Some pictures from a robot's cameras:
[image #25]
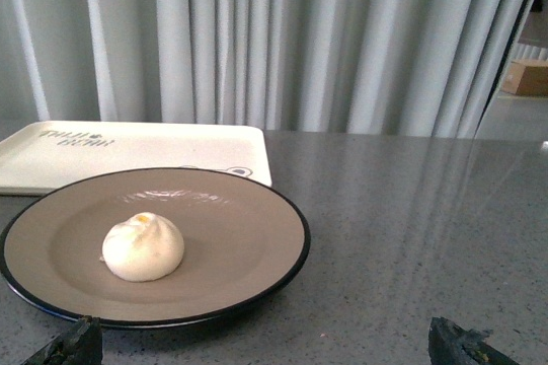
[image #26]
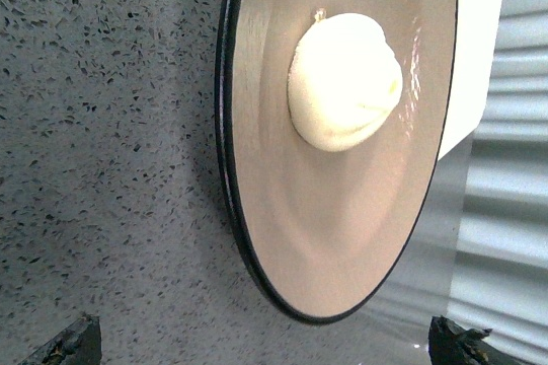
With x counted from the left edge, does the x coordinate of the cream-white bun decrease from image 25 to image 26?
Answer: no
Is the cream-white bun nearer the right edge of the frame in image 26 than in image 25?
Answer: yes
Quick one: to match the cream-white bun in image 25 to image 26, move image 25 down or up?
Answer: up
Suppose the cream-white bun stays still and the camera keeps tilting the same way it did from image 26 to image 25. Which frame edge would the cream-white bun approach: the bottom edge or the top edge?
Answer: the bottom edge
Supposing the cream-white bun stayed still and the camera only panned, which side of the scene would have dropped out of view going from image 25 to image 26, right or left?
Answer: right
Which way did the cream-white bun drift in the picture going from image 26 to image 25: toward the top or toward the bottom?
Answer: toward the bottom
